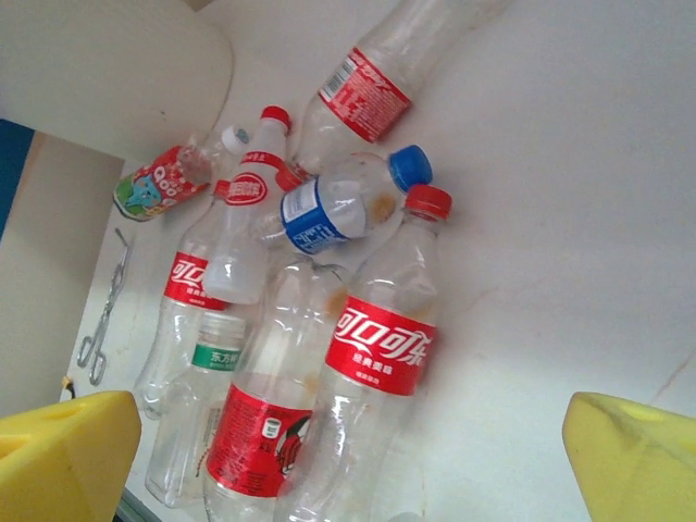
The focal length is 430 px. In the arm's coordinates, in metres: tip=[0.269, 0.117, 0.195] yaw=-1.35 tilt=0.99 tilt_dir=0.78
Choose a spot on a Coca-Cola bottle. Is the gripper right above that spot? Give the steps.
Coca-Cola bottle: pixel (385, 328)
Where the gripper would land: (564, 409)
Error right in the image ≈ -0.078 m
Error up in the image ≈ 0.044 m
Image right, in the arm's axes = (cos(yaw), sin(yaw)) = (cos(-1.35), sin(-1.35)) = (0.219, -0.976)
Image up, in the arm's axes = (-sin(yaw), cos(yaw)) = (0.976, 0.219)
Move = error right × image right + error up × image up = -0.078 × (0.219, -0.976) + 0.044 × (0.976, 0.219) = (0.026, 0.086) m
Goal = tip + move = (0.269, 0.117) + (0.026, 0.086) = (0.295, 0.203) m
Length of the move = √(0.026² + 0.086²) = 0.090 m
Lined up (within 0.02 m)? 0.090 ≥ 0.02, so no
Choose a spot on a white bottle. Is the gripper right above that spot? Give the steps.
White bottle: pixel (235, 274)
Where the gripper would land: (564, 409)
Error right in the image ≈ -0.238 m
Error up in the image ≈ 0.109 m
Image right, in the arm's axes = (cos(yaw), sin(yaw)) = (cos(-1.35), sin(-1.35)) = (0.219, -0.976)
Image up, in the arm's axes = (-sin(yaw), cos(yaw)) = (0.976, 0.219)
Move = error right × image right + error up × image up = -0.238 × (0.219, -0.976) + 0.109 × (0.976, 0.219) = (0.054, 0.256) m
Goal = tip + move = (0.269, 0.117) + (0.054, 0.256) = (0.323, 0.373) m
Length of the move = √(0.054² + 0.256²) = 0.262 m
Lined up (within 0.02 m)? 0.262 ≥ 0.02, so no
